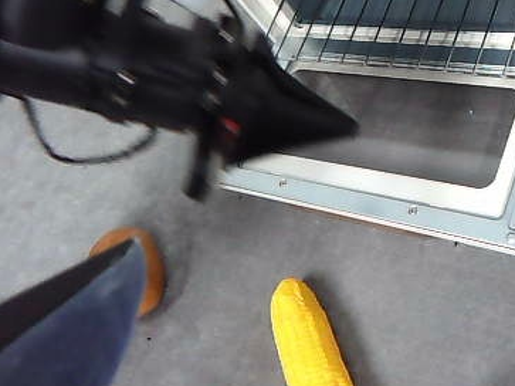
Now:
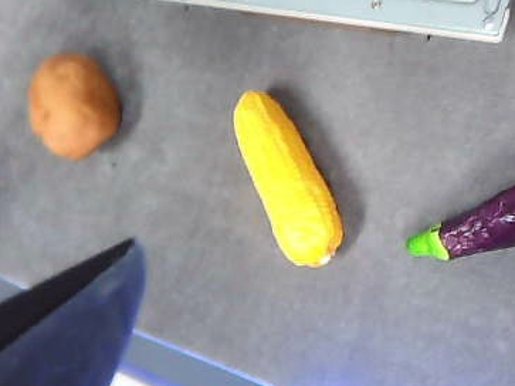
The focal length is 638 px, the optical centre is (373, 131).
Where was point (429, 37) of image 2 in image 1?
[456, 244]
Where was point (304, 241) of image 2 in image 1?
out of view
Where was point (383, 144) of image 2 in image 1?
[408, 341]
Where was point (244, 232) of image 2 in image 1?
out of view
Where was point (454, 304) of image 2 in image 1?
out of view
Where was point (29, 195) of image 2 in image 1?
hidden
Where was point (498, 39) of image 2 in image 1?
out of view
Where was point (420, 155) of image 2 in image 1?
[442, 356]
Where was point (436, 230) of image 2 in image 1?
out of view
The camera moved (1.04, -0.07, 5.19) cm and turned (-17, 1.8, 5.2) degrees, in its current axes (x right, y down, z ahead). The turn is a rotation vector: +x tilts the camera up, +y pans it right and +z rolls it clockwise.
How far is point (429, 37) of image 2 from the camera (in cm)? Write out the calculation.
Match in image 1: (456, 244)
Lens distortion: small
Without the rotation = (456, 244) rotated by (17, -1.8, -5.2) degrees = (436, 46)
Shift in y = 46 - 37 = 9 px, too small to triangulate
Depth by eye ≈ 44.4 cm
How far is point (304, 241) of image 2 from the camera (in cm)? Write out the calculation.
Match in image 1: out of view, so can't triangulate
Depth by eye ≈ 40.3 cm
